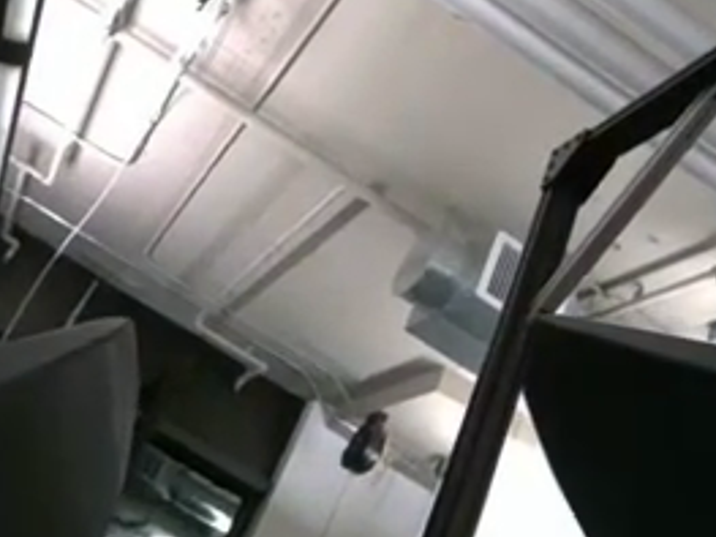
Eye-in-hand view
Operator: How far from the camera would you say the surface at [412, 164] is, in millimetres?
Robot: 3247 millimetres.
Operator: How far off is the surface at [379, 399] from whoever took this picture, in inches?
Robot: 189 inches.
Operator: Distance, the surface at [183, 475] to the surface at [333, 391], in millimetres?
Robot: 969 millimetres.
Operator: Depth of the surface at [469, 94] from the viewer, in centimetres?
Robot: 285 centimetres.
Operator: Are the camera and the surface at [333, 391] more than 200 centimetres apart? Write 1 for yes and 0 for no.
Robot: 1
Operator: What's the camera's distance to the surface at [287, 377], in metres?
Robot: 5.10 metres.
